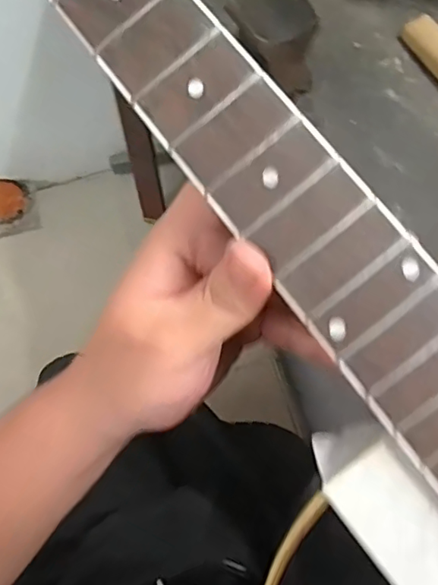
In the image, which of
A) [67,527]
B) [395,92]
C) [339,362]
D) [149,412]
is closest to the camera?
[339,362]

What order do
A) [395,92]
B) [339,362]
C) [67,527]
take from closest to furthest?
[339,362] < [395,92] < [67,527]

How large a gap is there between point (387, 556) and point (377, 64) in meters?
0.451

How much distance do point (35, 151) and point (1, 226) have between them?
0.686ft

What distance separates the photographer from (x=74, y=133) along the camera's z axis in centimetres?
125.6

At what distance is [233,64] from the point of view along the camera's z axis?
22.1cm

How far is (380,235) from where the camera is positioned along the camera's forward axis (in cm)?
21.2

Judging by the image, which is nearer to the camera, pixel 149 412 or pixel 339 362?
pixel 339 362

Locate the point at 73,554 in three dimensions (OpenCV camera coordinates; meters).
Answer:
(-0.130, 0.236, 0.537)

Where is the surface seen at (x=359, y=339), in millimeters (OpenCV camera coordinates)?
(55, 18, 215)

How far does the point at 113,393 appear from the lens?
25.8cm

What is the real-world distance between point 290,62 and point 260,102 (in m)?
0.275

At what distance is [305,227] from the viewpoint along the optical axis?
21.7 cm

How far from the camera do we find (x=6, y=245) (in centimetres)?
134.8

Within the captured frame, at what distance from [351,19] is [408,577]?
50.1cm

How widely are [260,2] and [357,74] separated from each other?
130 mm

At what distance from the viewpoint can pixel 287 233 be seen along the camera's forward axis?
218 mm

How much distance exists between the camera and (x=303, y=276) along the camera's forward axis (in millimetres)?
219

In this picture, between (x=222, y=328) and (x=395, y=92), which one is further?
(x=395, y=92)

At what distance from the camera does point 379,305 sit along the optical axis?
0.702 ft

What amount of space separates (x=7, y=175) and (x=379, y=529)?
1253 millimetres

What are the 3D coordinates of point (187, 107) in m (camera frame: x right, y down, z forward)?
(-0.012, -0.076, 0.225)
